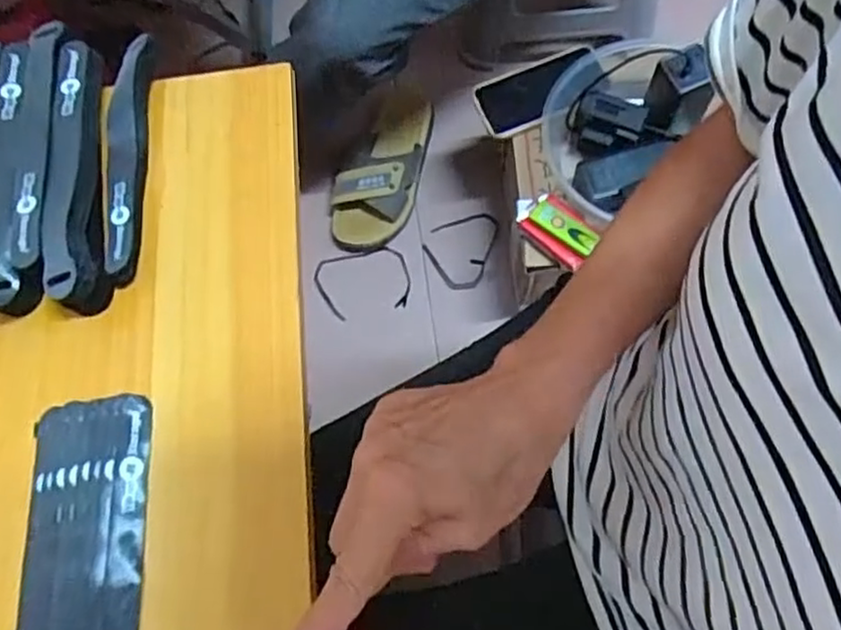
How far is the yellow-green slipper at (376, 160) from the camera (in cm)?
98.7
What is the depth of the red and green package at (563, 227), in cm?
77.0
